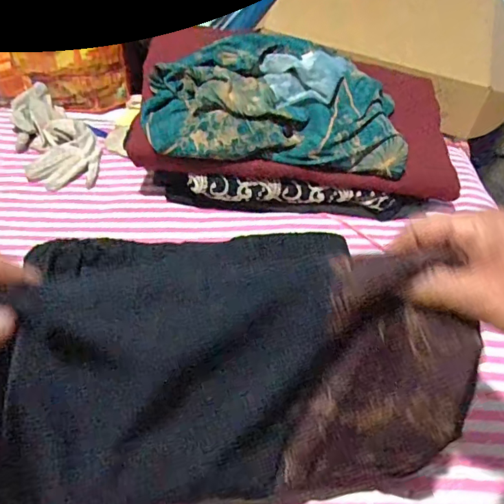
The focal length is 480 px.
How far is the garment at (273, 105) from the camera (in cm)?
57.7
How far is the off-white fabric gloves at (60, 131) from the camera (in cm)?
67.8
